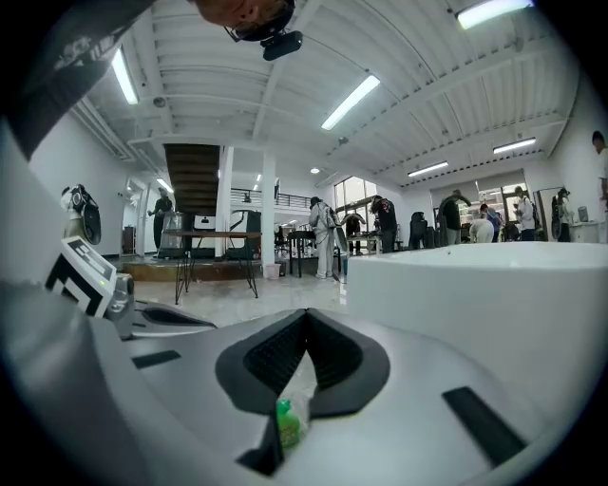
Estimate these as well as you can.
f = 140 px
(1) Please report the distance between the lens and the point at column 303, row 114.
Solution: 2.10 m
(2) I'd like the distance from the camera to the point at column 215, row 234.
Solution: 1.41 m
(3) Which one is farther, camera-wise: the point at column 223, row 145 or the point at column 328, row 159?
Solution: The point at column 328, row 159
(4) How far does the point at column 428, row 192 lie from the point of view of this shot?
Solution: 4.00 m
